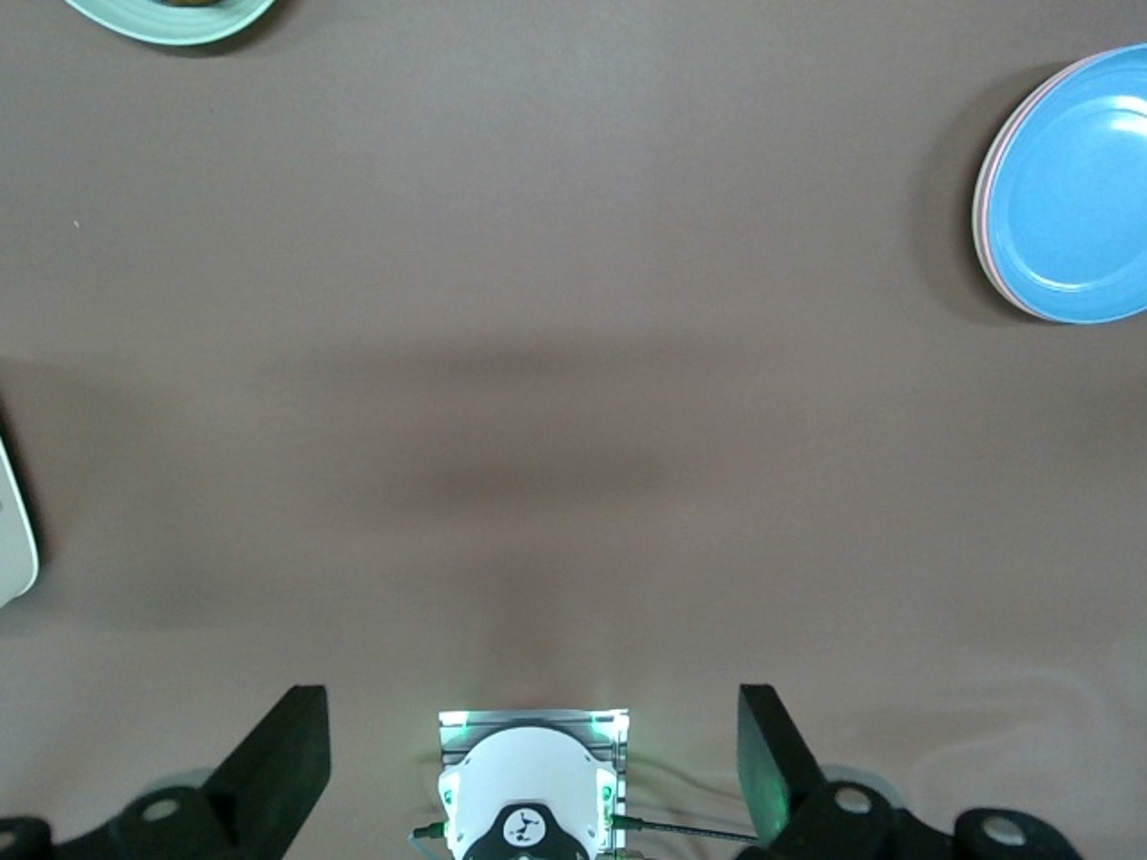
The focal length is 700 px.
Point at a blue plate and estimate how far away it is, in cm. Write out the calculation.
Position in the image: (1076, 189)
Edges: (1059, 74), (1059, 321)
Size in pixels = 321 - 74 = 247 px
Actual size ≈ 18.6 cm
Distance from the camera = focal length · actual size / size in pixels = 700 · 18.6 / 247 = 52.7 cm
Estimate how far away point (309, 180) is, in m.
0.52
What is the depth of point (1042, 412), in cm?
61.5
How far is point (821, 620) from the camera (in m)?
0.68
